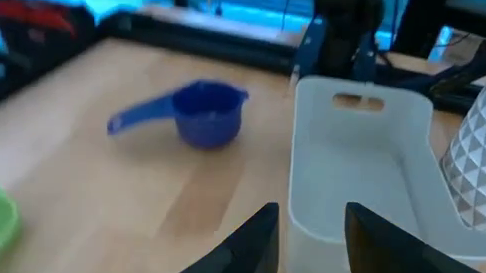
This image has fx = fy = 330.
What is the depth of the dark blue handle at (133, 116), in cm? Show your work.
Physical span: about 6.7 cm
Opposite edges: (107, 124), (172, 105)
Apparent span = sqrt((172 - 107)^2 + (124 - 105)^2) = 68 px
Depth = focal length * physical span / apparent span = 330 * 6.7 / 68 = 32.5 cm
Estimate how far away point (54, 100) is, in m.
0.383
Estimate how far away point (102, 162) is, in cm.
32.1
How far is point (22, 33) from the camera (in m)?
1.879
